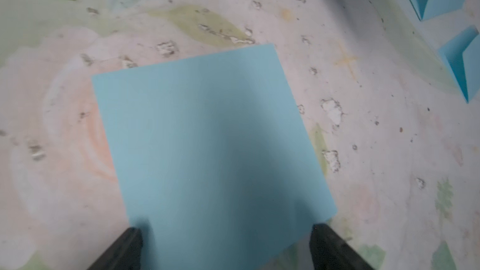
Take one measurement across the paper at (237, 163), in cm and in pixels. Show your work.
Real size ≈ 11.9 cm
Edges: (122, 194), (311, 144)
Apparent size = √((311 - 122)² + (194 - 144)²) = 196 px
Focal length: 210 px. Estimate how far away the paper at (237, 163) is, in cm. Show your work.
Depth = focal length × real size / apparent size = 210 × 11.9 / 196 = 12.8 cm
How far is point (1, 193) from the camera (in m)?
0.086
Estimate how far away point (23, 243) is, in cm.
8.5
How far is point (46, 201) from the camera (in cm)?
9.1
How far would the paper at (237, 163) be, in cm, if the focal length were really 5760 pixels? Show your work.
Depth = focal length × real size / apparent size = 5760 × 11.9 / 196 = 349.7 cm
